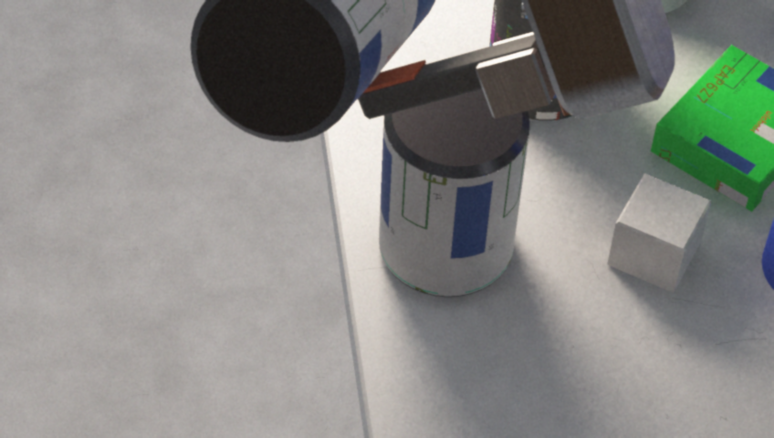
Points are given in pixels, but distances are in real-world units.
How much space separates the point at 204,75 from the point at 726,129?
17.42 inches

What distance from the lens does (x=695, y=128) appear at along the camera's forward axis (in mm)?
1054

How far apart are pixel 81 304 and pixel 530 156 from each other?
2.838ft

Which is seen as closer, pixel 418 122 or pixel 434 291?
pixel 418 122

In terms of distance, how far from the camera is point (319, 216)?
191.4cm

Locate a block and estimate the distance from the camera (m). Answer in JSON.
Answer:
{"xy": [658, 233], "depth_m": 0.991}

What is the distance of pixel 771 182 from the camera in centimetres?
105.2

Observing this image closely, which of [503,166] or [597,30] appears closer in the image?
[597,30]

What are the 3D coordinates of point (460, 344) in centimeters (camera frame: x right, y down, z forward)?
(3.9, 6.6, 99.2)

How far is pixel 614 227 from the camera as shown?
0.999 meters

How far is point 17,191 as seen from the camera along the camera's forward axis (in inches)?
75.70

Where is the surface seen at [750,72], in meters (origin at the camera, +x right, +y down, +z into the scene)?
(0.210, -0.084, 1.081)

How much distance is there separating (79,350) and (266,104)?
1153 mm

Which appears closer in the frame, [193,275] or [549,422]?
[549,422]

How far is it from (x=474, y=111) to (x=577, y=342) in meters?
0.141

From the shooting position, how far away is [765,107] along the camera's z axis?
1065 mm

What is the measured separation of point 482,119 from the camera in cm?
94.3

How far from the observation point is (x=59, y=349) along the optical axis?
1806 millimetres
